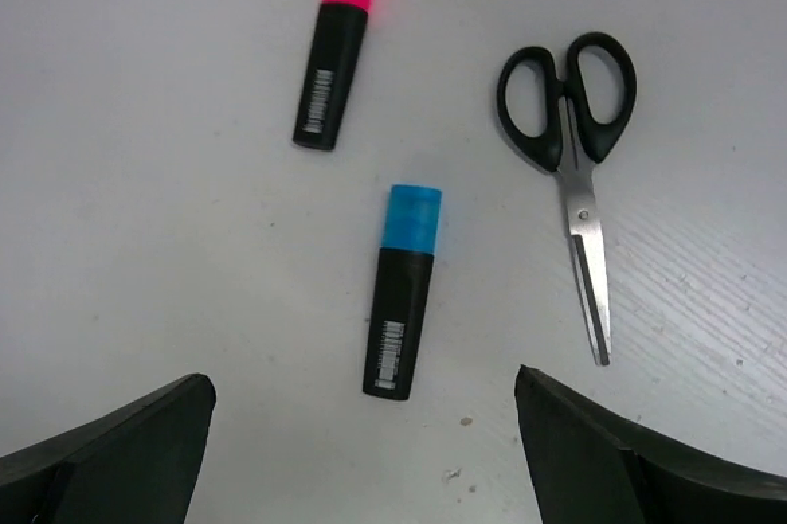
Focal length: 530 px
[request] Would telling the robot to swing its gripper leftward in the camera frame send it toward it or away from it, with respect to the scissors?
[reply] Away from it.
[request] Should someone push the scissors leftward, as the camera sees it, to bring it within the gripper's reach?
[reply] Yes.
